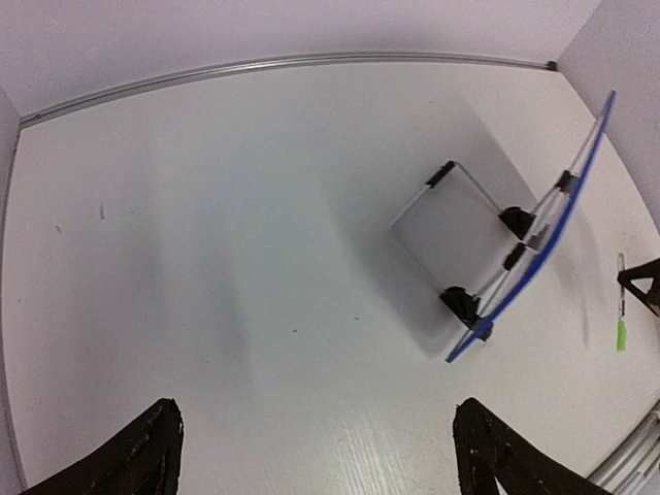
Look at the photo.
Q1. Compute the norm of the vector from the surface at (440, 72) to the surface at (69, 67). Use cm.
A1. 60.5 cm

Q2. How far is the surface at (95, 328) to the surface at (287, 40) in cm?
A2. 48.5 cm

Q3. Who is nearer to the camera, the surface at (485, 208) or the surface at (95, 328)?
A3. the surface at (95, 328)

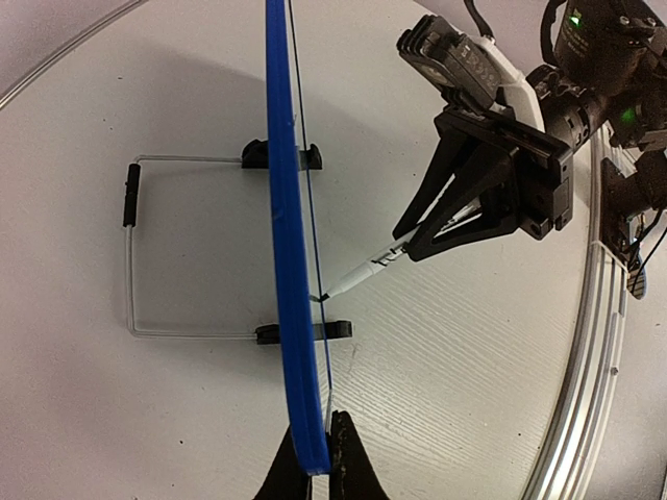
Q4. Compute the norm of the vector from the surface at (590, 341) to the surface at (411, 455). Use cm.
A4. 27.4 cm

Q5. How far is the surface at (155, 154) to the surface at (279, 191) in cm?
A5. 28.5 cm

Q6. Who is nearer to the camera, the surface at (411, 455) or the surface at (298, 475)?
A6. the surface at (298, 475)

